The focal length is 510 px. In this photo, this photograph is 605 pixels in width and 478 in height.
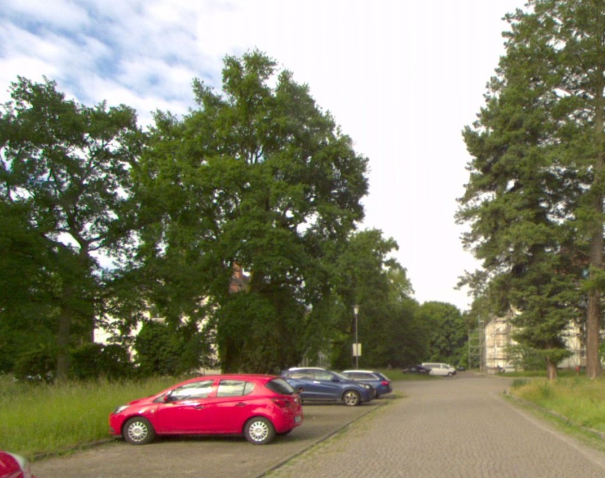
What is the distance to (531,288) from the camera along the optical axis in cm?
2967

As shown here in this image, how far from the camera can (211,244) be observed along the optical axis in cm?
4565

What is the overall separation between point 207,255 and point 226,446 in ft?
111

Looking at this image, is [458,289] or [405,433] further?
[458,289]

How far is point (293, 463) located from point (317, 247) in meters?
41.2

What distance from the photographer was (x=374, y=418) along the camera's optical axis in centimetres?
1601

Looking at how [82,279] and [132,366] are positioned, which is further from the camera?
[132,366]

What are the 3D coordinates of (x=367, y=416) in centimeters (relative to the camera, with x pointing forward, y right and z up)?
(1709, 215, -596)

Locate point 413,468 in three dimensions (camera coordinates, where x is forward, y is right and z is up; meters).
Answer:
(7.55, 1.69, -3.56)

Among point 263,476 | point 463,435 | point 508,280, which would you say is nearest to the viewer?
point 263,476

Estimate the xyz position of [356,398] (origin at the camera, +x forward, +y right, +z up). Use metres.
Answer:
(20.35, 2.09, -6.30)

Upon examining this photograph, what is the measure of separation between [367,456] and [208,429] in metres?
3.65

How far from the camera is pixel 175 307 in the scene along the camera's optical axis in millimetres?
37606

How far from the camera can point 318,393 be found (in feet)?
67.9

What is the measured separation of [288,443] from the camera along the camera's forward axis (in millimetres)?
11700

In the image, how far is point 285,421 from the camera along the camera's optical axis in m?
10.8

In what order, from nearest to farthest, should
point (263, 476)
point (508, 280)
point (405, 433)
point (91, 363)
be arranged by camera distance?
1. point (263, 476)
2. point (405, 433)
3. point (508, 280)
4. point (91, 363)

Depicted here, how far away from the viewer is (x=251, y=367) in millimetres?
60622

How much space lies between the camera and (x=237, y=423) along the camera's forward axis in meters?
10.9

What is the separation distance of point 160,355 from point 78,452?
50367 millimetres

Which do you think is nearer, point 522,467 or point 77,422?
point 522,467

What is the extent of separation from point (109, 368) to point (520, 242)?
101 ft

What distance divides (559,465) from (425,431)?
4.96m
